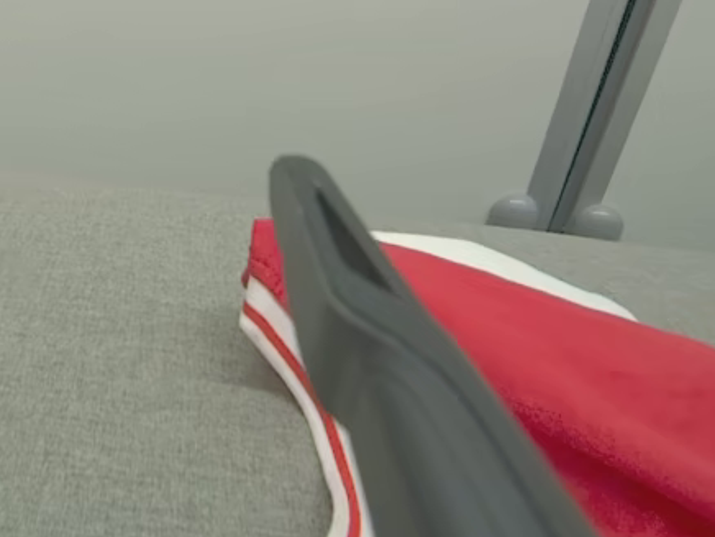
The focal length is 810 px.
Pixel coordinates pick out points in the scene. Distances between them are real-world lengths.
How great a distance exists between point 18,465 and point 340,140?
19.60 inches

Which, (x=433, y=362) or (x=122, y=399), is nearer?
(x=433, y=362)

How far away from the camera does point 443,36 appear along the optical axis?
661mm

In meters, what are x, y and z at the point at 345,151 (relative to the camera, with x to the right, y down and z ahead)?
(-0.011, -0.098, 0.708)

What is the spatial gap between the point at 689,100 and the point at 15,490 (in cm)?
63.4

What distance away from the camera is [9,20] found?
60.5 cm

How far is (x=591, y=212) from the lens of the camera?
0.77 metres

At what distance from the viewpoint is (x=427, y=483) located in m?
0.07

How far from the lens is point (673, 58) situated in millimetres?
693

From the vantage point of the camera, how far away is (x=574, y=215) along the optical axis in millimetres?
772

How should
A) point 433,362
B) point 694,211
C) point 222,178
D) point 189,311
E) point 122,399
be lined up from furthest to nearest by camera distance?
point 694,211 > point 222,178 > point 189,311 > point 122,399 > point 433,362

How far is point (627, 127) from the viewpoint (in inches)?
28.54

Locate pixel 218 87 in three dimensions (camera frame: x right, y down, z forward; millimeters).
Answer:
(-113, -148, 663)

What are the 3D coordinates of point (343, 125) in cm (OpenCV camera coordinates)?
(-1.2, -11.9, 69.6)

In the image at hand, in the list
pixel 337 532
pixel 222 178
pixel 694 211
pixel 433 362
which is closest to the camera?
pixel 433 362

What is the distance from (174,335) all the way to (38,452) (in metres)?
0.07

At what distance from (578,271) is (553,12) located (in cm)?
31.3

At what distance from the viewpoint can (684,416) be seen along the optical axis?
0.939 feet

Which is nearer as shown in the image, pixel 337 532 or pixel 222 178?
pixel 337 532

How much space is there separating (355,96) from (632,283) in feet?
1.06

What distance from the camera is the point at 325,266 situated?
0.290ft

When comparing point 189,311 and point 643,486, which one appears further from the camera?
point 189,311

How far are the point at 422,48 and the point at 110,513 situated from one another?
50.8cm
